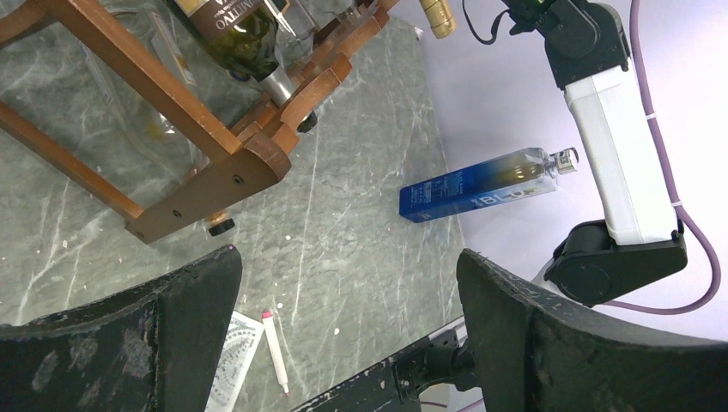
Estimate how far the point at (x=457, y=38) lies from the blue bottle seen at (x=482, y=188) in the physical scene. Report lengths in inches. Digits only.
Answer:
19.3
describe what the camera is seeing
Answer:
A wrist camera view between two dark gripper fingers shows a wooden rack holding bottles on a grey marbled surface, with a blue-labelled bottle and part of a robot arm on the right.
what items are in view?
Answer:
A wooden rack with bottles, a blue-labelled bottle, a white marker-like stick with a red end, a white card with printed markings, a white and black robot arm with a purple cable, and two dark gripper fingers.
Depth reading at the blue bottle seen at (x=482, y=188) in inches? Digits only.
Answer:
24.1
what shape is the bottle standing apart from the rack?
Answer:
It has a boxy, straight-sided body with a short narrow neck and a cap.
